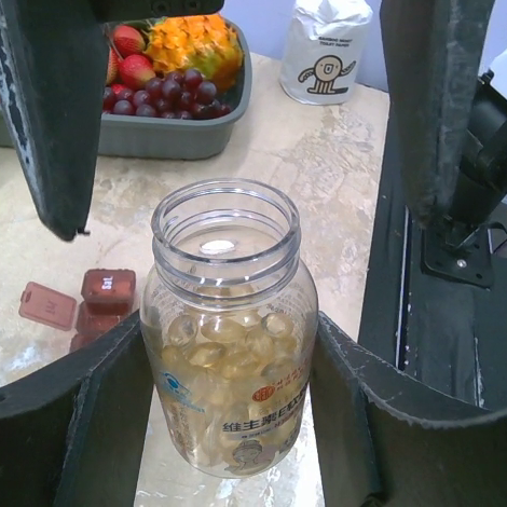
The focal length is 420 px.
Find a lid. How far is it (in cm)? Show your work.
Location: (46, 306)
Endpoints: (22, 297), (74, 315)
Size in pixels = √((74 − 22)² + (315 − 297)²) = 55 px
True size ≈ 3.8 cm
Distance from the camera = focal length × true size / size in pixels = 420 × 3.8 / 55 = 29.0 cm
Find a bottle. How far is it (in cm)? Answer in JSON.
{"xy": [229, 310], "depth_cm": 9.9}
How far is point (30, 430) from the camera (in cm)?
6.5
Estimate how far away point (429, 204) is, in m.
0.089
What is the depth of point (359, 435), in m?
0.076
